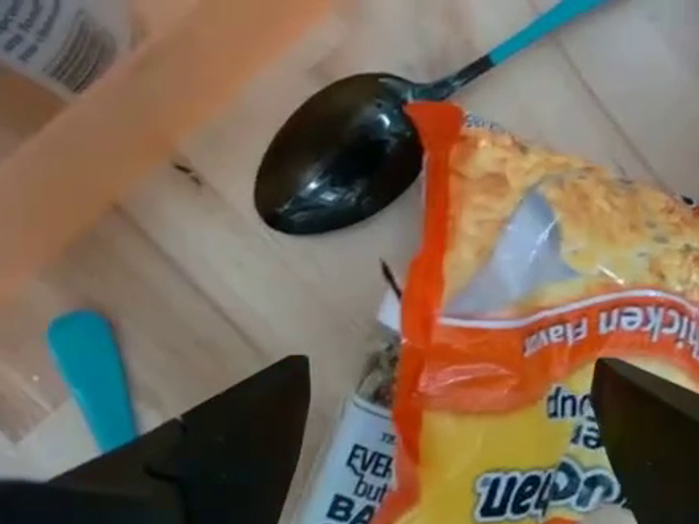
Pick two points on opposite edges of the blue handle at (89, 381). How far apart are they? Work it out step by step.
Actual size ≈ 1.8 cm
Opposite edges: (70, 389), (123, 368)
Apparent size = √((123 - 70)² + (389 - 368)²) = 57 px
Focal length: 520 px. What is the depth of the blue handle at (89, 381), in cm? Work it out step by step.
Depth = focal length × actual size / apparent size = 520 × 1.8 / 57 = 16.4 cm
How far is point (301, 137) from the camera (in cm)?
16.9
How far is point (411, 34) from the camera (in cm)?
18.1
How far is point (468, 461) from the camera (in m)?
0.123
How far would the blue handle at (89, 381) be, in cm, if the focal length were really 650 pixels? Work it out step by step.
Depth = focal length × actual size / apparent size = 650 × 1.8 / 57 = 20.5 cm
